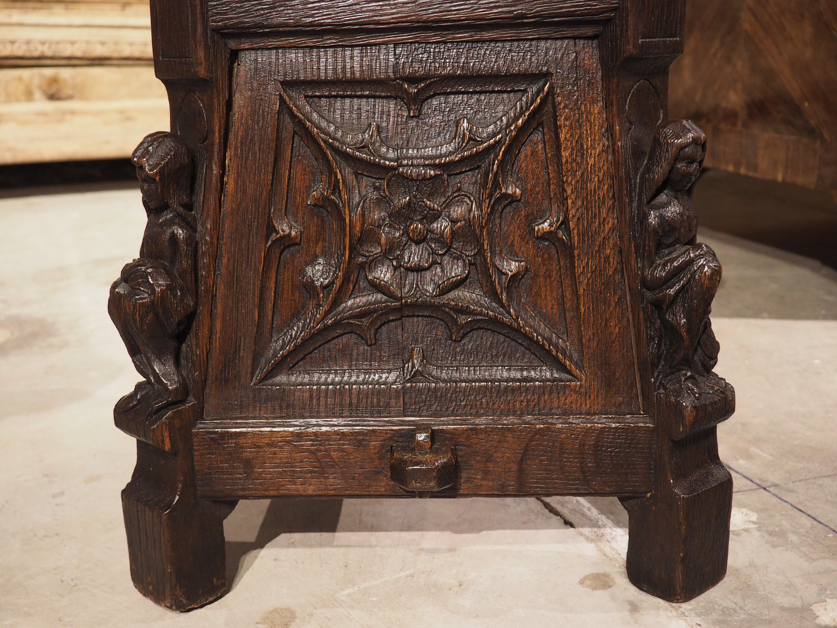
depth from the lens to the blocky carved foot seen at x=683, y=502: 88.5 cm
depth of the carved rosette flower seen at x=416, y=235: 88.5 cm
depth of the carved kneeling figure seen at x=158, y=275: 87.6 cm
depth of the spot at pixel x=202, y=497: 90.8 cm
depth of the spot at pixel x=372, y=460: 90.1 cm
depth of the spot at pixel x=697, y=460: 90.5 cm
